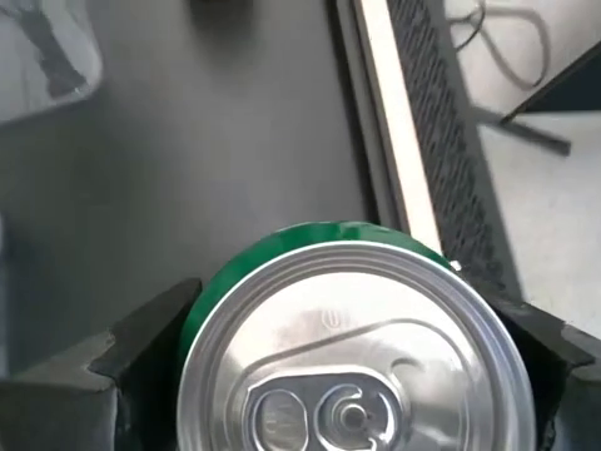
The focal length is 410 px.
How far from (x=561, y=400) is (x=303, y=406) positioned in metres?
0.039

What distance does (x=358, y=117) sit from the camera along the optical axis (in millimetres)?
298

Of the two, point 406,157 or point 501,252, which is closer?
point 406,157

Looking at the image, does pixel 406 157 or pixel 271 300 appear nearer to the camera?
pixel 271 300

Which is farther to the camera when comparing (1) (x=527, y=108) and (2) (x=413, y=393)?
(1) (x=527, y=108)

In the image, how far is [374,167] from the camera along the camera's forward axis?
29.1 cm

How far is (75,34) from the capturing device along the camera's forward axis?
0.956 feet

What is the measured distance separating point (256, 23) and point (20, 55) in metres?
0.177

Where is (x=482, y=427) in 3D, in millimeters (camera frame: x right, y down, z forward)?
(29, 32, 66)

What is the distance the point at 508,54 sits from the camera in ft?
4.344

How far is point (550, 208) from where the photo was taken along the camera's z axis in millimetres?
1242

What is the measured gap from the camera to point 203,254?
0.277m

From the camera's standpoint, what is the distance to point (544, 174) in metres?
1.259

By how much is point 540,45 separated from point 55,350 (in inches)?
62.32

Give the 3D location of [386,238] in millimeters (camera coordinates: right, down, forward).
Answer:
(16, 2, 76)

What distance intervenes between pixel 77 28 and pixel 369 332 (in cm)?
33.2

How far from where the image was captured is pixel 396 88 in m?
0.296

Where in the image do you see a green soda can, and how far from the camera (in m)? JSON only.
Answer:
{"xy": [352, 351], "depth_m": 0.068}
